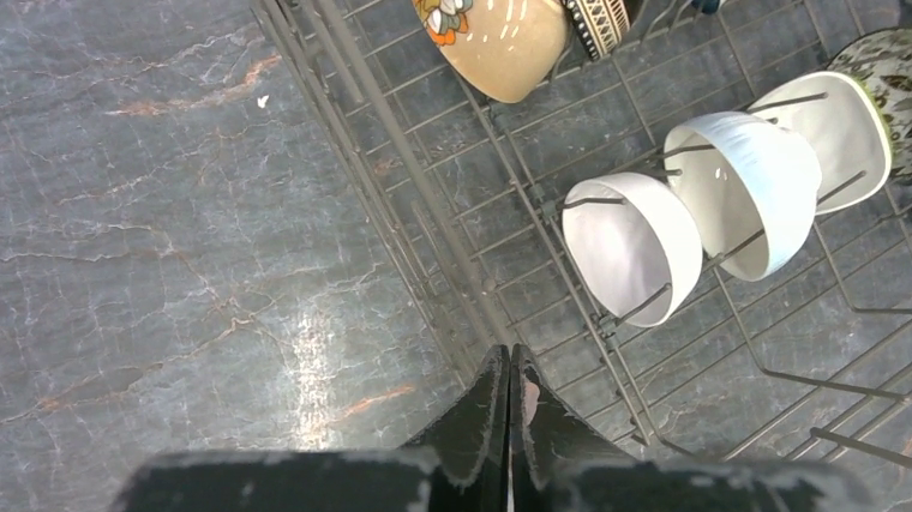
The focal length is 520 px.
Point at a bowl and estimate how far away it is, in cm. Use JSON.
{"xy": [619, 269], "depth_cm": 37.8}
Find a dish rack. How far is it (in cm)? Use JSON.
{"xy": [465, 164], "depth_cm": 41.4}
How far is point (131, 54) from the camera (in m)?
0.36
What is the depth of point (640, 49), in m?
0.45
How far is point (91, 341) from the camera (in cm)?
34.8
